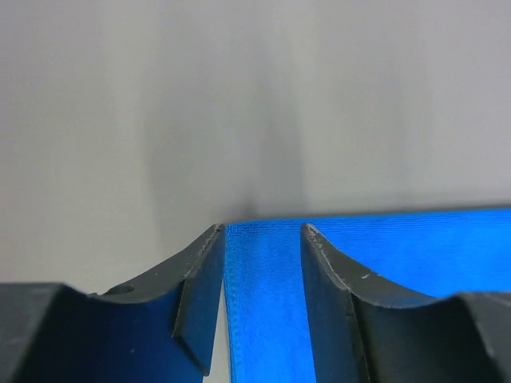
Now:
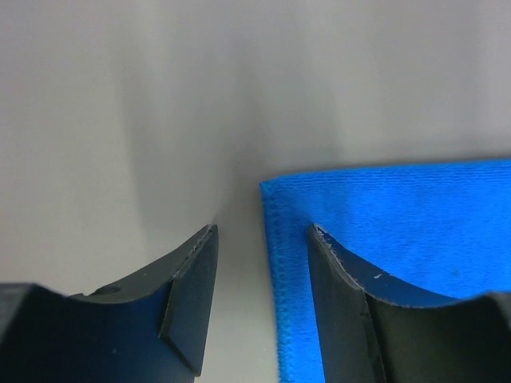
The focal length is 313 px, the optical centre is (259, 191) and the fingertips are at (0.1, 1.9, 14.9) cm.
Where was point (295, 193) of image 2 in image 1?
[245, 237]
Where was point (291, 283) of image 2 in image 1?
[241, 311]
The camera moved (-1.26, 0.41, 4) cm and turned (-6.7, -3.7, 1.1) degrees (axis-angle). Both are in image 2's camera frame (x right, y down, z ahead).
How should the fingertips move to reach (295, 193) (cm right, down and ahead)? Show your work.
In image 1: (245, 237)
Lens distortion: small
Corrected for the turn = (245, 237) rotated by (6.7, 3.7, -1.1) degrees = (266, 200)
Disparity in x = 266 - 295 = -29 px
Pixels from centre = 266 - 259 = 7 px
Depth = (focal length · move right - pixels from centre · move ahead) / disparity = (313 · (-1.26) - 7 · 4) / (-29) = (-394.38 - 28) / (-29) = -422.38 / (-29) = 14.6 cm
Right of the camera = (x - centre x) · depth / focal length = (295 - 259) · 14.6 / 313 = 1.7 cm
Down from the camera = (y - centre y) · depth / focal length = (193 - 191) · 14.6 / 313 = 0.1 cm
From the fingertips = (right, down, depth) - fingertips = (1.7, 0.1, 14.6) - (0.1, 1.9, 14.9) = (1.6, -1.8, -0.3) cm
Between the fingers? maybe
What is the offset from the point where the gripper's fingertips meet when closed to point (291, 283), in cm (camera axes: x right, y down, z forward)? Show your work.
In image 1: (241, 311)
Lens distortion: small
Corrected for the turn = (241, 311) rotated by (6.7, 3.7, -1.1) degrees = (263, 271)
Disparity in x = 263 - 291 = -28 px
Pixels from centre = 263 - 259 = 4 px
Depth = (focal length · move right - pixels from centre · move ahead) / disparity = (313 · (-1.26) - 4 · 4) / (-28) = (-394.38 - 16) / (-28) = -410.38 / (-28) = 14.7 cm
Right of the camera = (x - centre x) · depth / focal length = (291 - 259) · 14.7 / 313 = 1.5 cm
Down from the camera = (y - centre y) · depth / focal length = (283 - 191) · 14.7 / 313 = 4.3 cm
From the fingertips = (right, down, depth) - fingertips = (1.5, 4.3, 14.7) - (0.1, 1.9, 14.9) = (1.4, 2.4, -0.2) cm
Between the fingers? maybe
